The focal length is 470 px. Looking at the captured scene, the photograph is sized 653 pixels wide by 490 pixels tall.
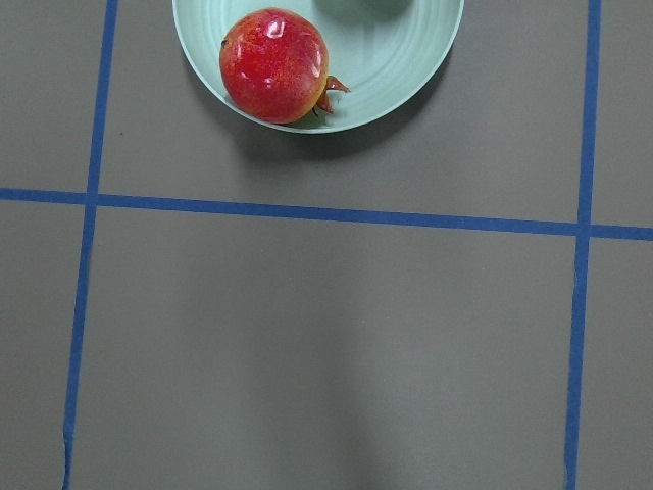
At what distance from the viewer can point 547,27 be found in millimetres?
383

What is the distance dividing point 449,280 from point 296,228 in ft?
0.43

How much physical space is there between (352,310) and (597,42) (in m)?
0.29

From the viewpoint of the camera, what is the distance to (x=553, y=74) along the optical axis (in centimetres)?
38.1

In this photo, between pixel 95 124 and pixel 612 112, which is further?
pixel 95 124

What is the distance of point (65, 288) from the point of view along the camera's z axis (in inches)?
15.77

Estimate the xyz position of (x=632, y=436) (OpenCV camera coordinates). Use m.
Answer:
(0.238, 0.151, 0.365)

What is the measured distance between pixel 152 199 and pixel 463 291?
0.884 ft

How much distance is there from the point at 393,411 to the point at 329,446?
0.06 metres

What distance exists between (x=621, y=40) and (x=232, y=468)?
18.51 inches

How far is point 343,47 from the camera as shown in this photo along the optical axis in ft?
1.28

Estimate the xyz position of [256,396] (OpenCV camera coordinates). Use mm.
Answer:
(-58, 126, 387)

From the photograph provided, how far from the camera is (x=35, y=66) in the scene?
41.1 centimetres

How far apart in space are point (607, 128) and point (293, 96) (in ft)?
0.83

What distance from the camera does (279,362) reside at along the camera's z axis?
38.7cm

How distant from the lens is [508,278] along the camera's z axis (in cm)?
37.6

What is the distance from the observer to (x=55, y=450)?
396mm

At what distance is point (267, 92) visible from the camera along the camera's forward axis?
1.052 feet

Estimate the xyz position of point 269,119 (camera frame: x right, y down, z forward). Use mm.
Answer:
(-42, -91, 346)
